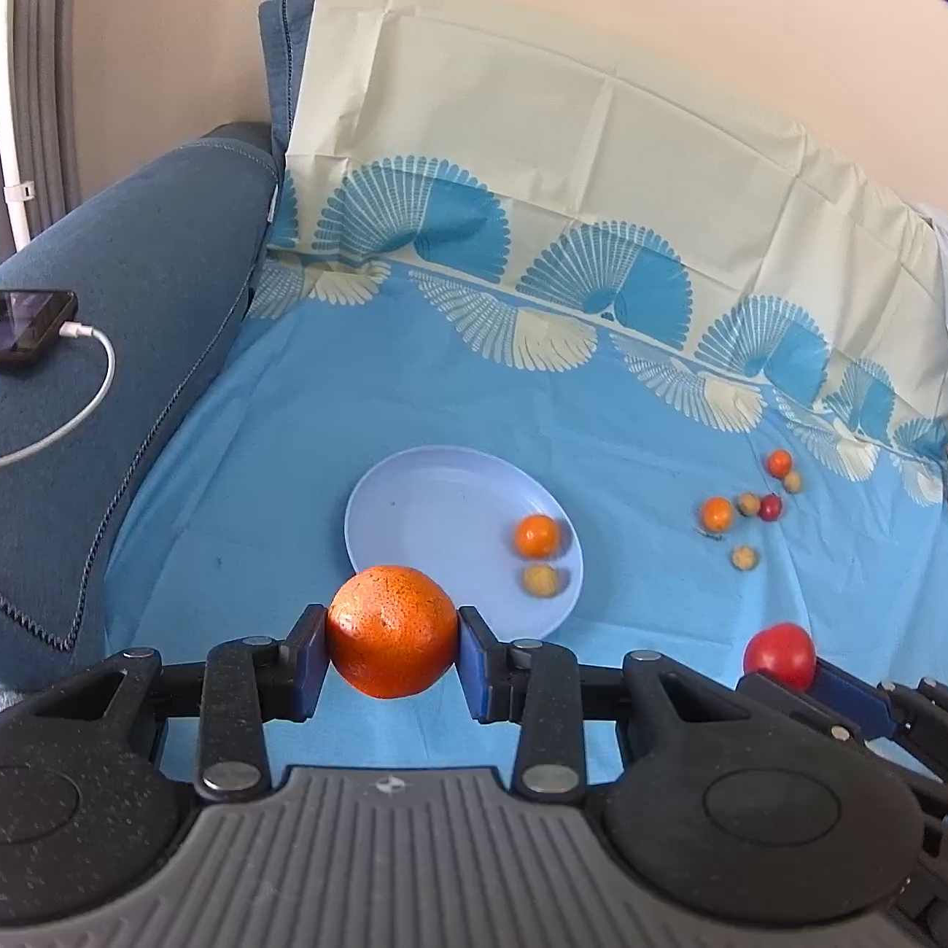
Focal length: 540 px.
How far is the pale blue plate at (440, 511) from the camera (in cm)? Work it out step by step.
Real size ≈ 19.9 cm
Edge pixels: (359, 481), (580, 587)
Size in the image = √((580 − 359)² + (587 − 481)²) = 245 px
Distance from the camera = focal length × real size / size in the image = 540 × 19.9 / 245 = 43.9 cm
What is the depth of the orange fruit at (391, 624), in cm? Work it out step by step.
Real size ≈ 3.3 cm
Edge pixels: (391, 566), (391, 697)
Size in the image = 697 − 566 = 131 px
Distance from the camera = focal length × real size / size in the image = 540 × 3.3 / 131 = 13.6 cm
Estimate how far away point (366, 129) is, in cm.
57.2
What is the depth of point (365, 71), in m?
0.525
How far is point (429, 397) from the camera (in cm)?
55.6
